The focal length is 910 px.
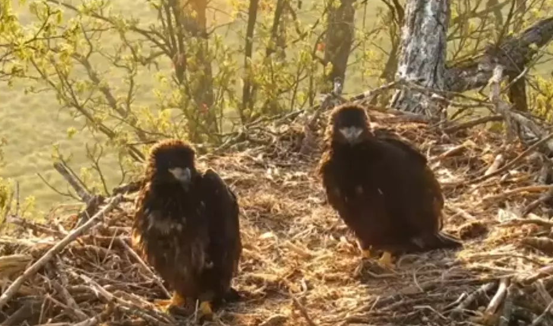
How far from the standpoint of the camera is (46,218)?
5.52 meters

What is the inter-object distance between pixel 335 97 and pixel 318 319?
10.5ft

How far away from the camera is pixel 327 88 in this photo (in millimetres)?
12077

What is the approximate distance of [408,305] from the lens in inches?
162

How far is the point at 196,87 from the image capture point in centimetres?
1220

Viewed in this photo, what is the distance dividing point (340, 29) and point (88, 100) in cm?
374

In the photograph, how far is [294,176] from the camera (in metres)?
6.40

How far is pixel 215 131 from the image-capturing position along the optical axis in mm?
11810

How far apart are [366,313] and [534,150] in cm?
197

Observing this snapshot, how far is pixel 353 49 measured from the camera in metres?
13.3

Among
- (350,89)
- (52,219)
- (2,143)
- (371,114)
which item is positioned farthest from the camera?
(350,89)

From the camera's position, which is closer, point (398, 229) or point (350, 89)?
point (398, 229)

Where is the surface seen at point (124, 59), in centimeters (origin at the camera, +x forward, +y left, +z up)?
(1237, 207, 142)

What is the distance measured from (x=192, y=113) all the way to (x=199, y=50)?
913 mm

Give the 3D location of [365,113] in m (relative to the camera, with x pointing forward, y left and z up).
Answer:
(4.95, -0.48, 0.27)

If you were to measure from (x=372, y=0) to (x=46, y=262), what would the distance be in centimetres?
1923

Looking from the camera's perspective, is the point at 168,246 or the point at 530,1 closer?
the point at 168,246

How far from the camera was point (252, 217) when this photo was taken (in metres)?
5.77

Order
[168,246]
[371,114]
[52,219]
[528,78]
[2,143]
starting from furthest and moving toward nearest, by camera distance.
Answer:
1. [2,143]
2. [528,78]
3. [371,114]
4. [52,219]
5. [168,246]

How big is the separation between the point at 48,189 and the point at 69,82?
7.64 m

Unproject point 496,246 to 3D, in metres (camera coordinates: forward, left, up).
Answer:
(4.70, -1.14, -0.43)

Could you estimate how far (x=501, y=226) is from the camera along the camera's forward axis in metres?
4.79

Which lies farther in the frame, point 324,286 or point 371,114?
point 371,114
